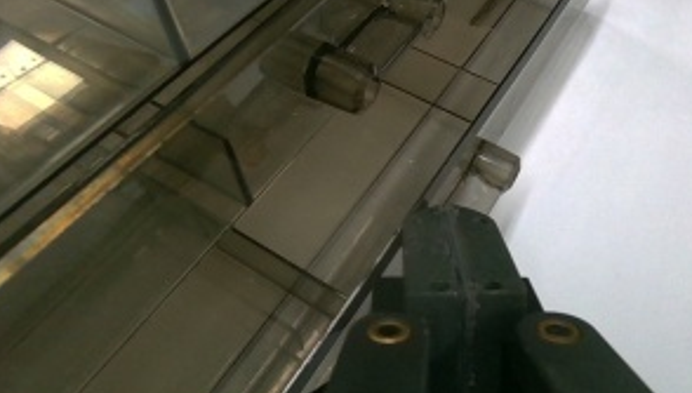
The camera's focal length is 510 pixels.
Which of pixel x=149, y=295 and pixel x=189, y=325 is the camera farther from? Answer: pixel x=189, y=325
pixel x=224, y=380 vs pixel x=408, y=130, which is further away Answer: pixel x=408, y=130
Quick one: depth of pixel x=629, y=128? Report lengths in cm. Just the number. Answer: 15.2
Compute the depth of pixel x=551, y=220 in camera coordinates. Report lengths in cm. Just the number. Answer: 13.5
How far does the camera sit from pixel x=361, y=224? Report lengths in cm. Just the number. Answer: 13.4
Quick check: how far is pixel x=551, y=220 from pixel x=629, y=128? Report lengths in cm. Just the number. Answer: 4.6
